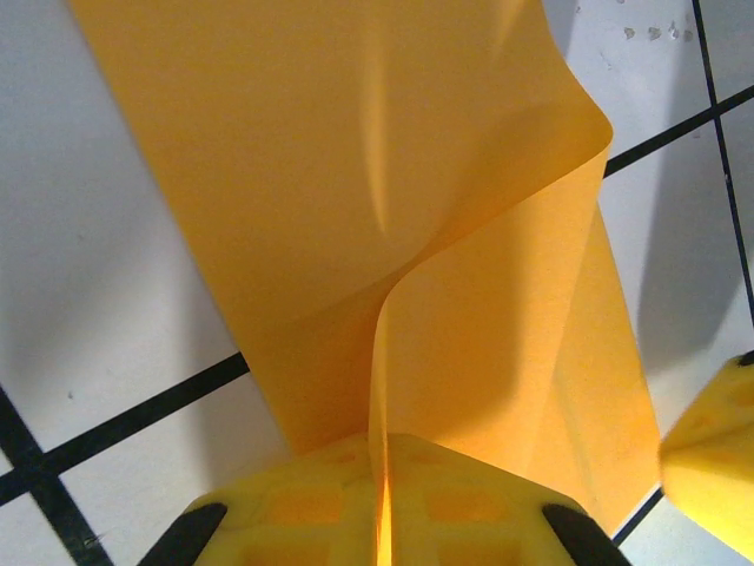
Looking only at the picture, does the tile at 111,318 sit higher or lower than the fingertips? higher
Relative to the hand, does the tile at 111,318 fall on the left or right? left
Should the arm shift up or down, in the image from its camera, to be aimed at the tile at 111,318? up
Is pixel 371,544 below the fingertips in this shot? yes
